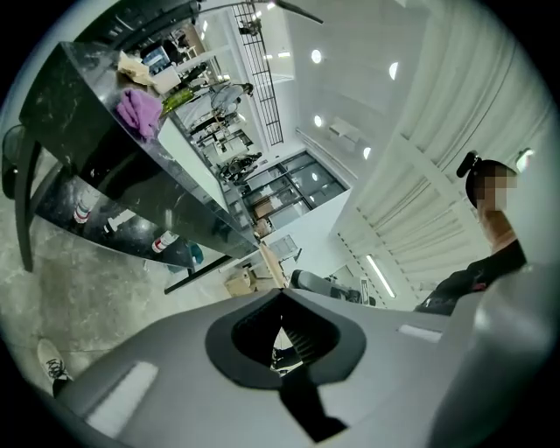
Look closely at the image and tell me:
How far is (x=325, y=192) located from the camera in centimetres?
539.2

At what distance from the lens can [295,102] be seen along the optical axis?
15.609 ft

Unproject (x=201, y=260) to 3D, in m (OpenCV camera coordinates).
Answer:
(-0.682, 0.322, 1.072)

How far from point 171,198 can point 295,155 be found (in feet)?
23.395

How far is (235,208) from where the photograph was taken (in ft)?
2.426

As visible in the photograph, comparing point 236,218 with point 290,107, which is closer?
point 236,218

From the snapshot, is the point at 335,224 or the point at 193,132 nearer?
the point at 193,132

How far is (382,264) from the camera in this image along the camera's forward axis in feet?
8.513

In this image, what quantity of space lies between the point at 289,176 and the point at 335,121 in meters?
3.070

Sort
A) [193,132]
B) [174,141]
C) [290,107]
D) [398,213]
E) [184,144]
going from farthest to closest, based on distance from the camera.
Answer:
[290,107]
[193,132]
[398,213]
[184,144]
[174,141]

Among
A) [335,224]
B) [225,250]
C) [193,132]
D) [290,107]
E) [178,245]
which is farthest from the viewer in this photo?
[290,107]

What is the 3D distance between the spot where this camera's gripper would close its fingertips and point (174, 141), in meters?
0.507

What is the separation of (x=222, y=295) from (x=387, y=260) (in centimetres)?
328.1

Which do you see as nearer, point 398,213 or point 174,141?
point 174,141

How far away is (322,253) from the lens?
163.85 inches

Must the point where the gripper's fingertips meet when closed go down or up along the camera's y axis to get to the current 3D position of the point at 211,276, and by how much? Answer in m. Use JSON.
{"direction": "down", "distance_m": 0.610}

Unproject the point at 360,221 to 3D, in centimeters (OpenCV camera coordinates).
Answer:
(194.4, -6.4, 284.2)

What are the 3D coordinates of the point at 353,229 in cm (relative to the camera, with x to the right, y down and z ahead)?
(204.0, 13.9, 326.9)

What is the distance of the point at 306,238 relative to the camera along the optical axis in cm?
442.8

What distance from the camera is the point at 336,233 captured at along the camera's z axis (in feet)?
13.632

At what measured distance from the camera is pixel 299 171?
5991mm

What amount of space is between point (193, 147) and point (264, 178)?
230.53 inches

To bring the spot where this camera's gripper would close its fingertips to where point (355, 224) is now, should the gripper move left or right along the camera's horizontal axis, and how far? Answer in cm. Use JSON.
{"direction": "right", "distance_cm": 195.4}

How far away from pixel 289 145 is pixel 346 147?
3.003 metres

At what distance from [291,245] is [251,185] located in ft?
11.470

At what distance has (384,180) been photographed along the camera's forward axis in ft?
5.531

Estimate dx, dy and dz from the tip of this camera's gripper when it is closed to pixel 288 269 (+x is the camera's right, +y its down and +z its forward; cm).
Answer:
(32.6, 137.8, 400.2)
